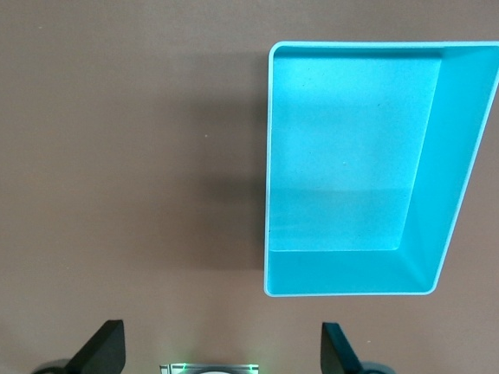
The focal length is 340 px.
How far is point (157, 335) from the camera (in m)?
0.632
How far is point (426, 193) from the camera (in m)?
0.470
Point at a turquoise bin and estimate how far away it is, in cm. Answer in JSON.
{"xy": [376, 123], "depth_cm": 46.3}
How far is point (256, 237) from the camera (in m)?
0.541
